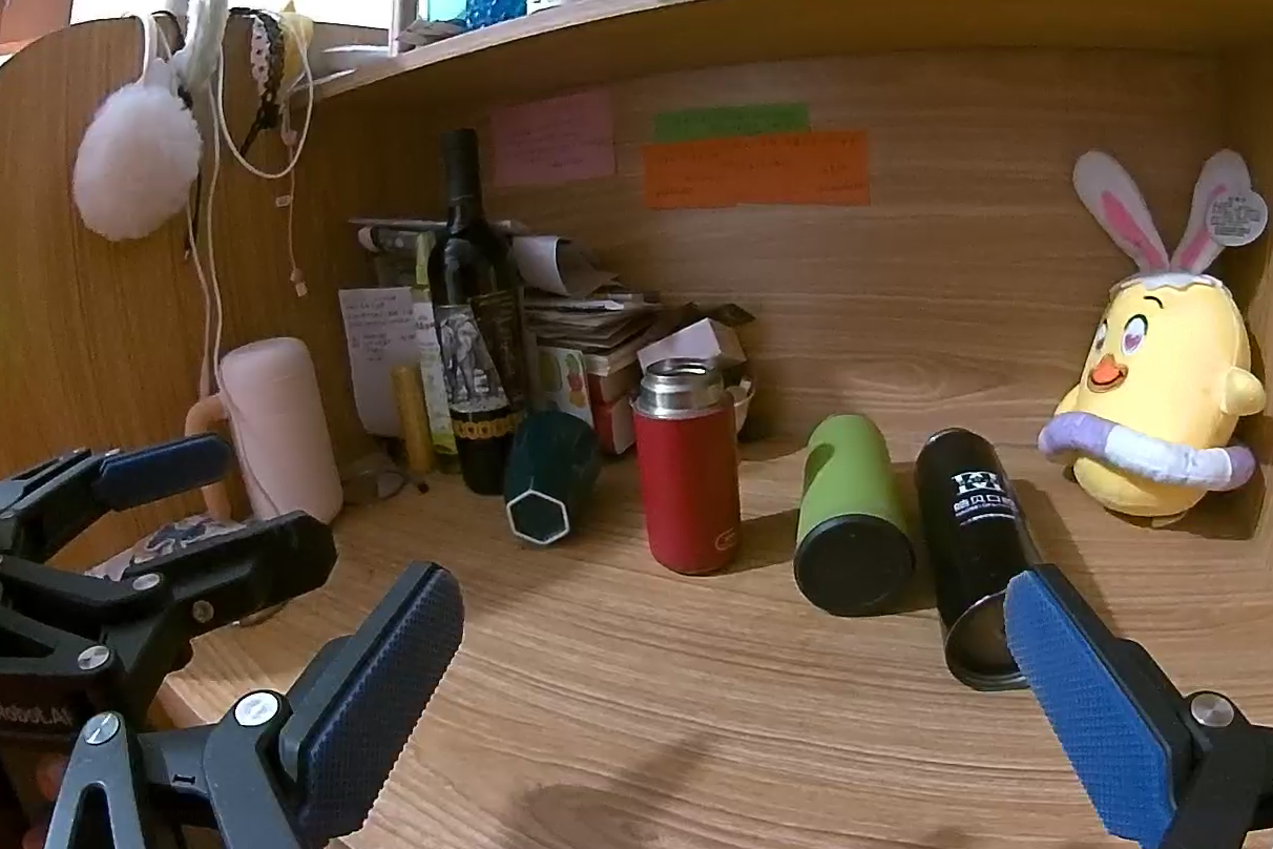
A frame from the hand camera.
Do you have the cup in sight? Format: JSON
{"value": true}

